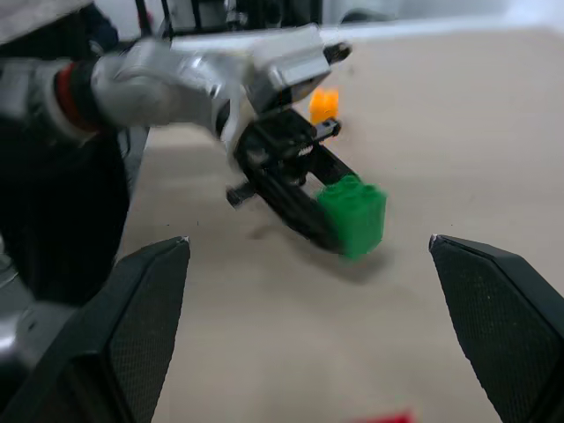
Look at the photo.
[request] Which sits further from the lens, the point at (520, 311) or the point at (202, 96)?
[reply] the point at (202, 96)
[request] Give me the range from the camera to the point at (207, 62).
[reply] around 10.6 inches
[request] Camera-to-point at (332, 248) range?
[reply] around 9.3 inches
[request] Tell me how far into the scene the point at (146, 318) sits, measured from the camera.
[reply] around 2.8 inches
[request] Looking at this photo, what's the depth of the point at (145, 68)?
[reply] around 10.5 inches
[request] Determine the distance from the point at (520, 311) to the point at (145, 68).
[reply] around 11.1 inches
